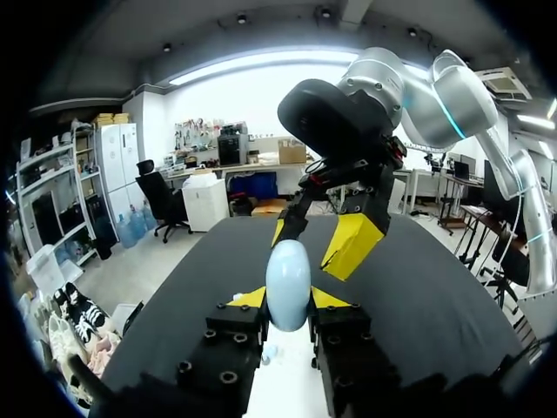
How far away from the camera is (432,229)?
2028 mm

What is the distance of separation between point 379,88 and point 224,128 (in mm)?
2823

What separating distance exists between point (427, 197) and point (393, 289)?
12.311 ft

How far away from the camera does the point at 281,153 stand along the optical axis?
2258mm

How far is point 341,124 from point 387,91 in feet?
0.320

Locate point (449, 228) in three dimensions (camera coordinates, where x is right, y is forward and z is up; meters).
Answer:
(2.264, 1.903, -0.132)

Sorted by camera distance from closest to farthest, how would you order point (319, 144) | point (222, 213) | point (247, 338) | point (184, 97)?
point (247, 338)
point (319, 144)
point (222, 213)
point (184, 97)

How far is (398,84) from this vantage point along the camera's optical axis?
161 millimetres

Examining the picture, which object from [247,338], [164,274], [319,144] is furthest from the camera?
[164,274]

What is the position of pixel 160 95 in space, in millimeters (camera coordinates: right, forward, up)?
(-2639, 2347, 2504)

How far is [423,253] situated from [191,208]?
2292 mm

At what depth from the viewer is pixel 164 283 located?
305 millimetres

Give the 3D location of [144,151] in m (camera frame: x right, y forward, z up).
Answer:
(-2.621, 2.323, 1.200)

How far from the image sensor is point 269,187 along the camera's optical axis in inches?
109.22

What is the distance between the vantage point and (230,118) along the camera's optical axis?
2.661 metres

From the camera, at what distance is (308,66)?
2.255 meters

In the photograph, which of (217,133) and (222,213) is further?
(217,133)

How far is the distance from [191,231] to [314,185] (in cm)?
241.4

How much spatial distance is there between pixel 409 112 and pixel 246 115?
119.26 inches

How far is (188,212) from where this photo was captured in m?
2.055

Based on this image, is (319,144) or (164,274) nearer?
(319,144)

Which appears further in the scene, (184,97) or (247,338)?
(184,97)

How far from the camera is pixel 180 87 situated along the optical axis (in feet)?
7.932
